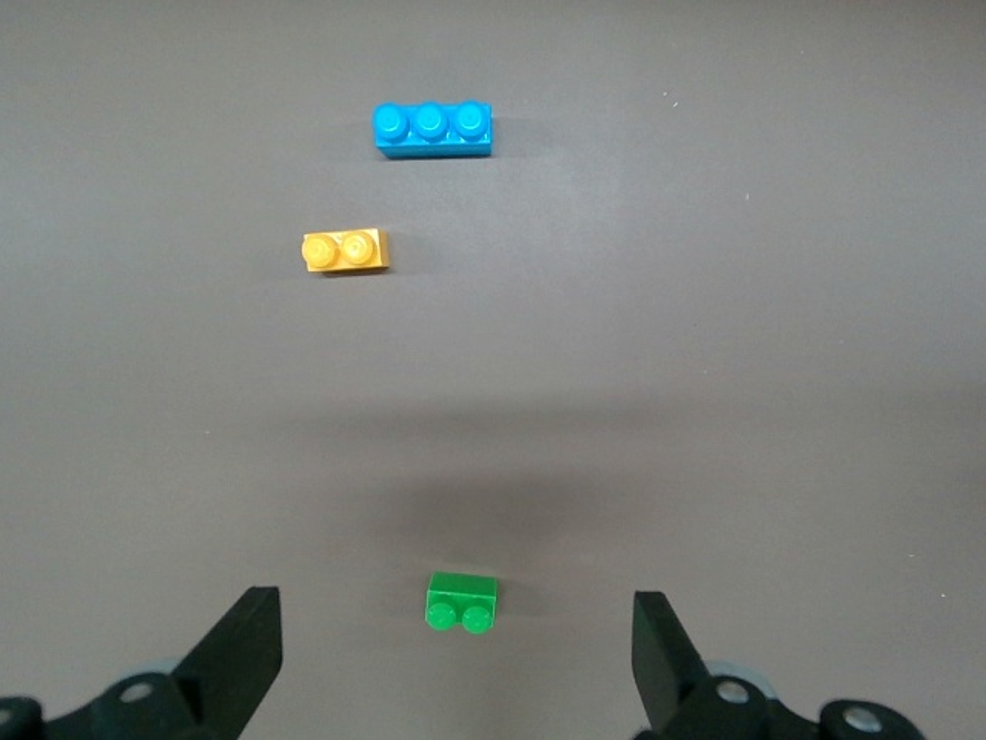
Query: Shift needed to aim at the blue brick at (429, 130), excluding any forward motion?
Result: 45 mm left, then 230 mm up
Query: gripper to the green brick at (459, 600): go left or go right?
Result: left
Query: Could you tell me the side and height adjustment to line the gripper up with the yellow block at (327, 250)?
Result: 133 mm left, then 138 mm up
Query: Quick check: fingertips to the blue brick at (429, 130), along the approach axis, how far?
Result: 329 mm
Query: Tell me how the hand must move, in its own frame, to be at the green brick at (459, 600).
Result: 25 mm left, then 173 mm down, then 363 mm forward
